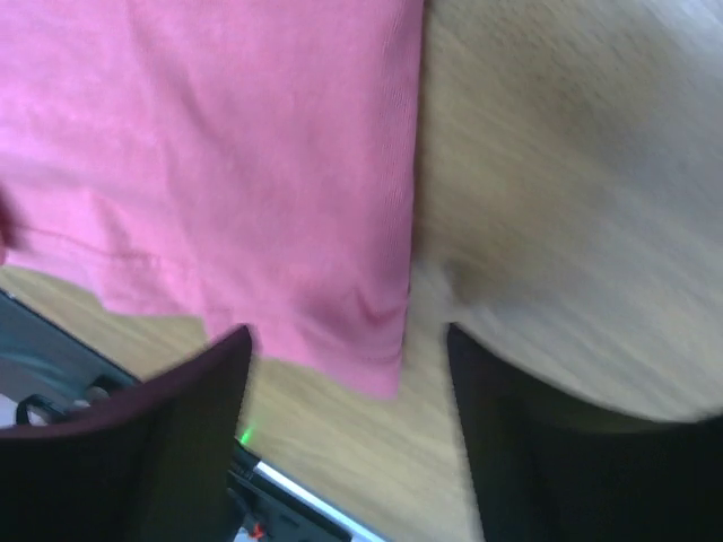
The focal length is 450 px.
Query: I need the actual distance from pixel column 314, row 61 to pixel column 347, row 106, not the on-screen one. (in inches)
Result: Around 0.6 in
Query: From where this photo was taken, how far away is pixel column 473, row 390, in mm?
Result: Around 104 mm
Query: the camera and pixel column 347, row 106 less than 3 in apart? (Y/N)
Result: N
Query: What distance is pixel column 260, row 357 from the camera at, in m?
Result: Around 0.211 m
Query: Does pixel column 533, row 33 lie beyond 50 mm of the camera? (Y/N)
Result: Y
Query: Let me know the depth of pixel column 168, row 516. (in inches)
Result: Around 3.2 in
